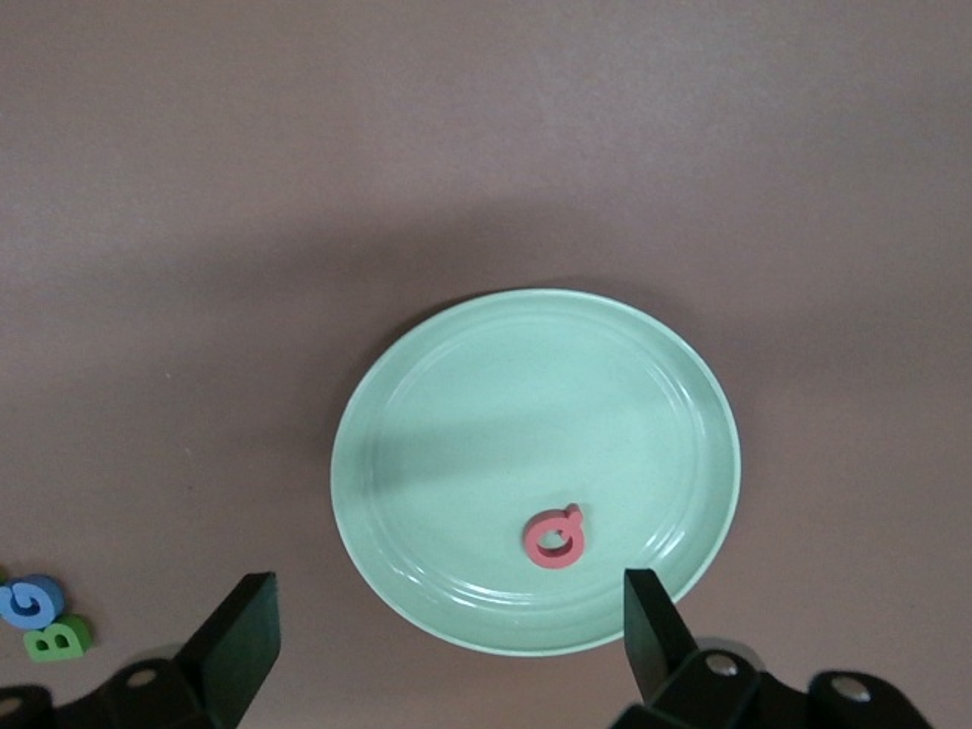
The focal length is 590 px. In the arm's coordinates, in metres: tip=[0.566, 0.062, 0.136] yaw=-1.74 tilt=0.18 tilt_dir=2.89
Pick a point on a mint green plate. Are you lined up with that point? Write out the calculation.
Mint green plate: at (501, 410)
Going straight down, the gripper lands at: (468, 409)
Offset right in the picture: about 0.016 m
Offset up in the picture: about 0.000 m
Picture right, in the arm's axes = (cos(yaw), sin(yaw)) = (cos(-1.74), sin(-1.74)) = (-0.168, -0.986)
Picture up, in the arm's axes = (-sin(yaw), cos(yaw)) = (0.986, -0.168)
Move = offset right * picture right + offset up * picture up = 0.016 * (-0.168, -0.986) + 0.000 * (0.986, -0.168) = (-0.003, -0.016) m
New position = tip + move = (0.566, 0.062) + (-0.003, -0.016) = (0.563, 0.046) m
Length of the move = sqrt((-0.003)^2 + (-0.016)^2) = 0.016 m
Lined up (within 0.02 m)? 0.016 < 0.02, so yes
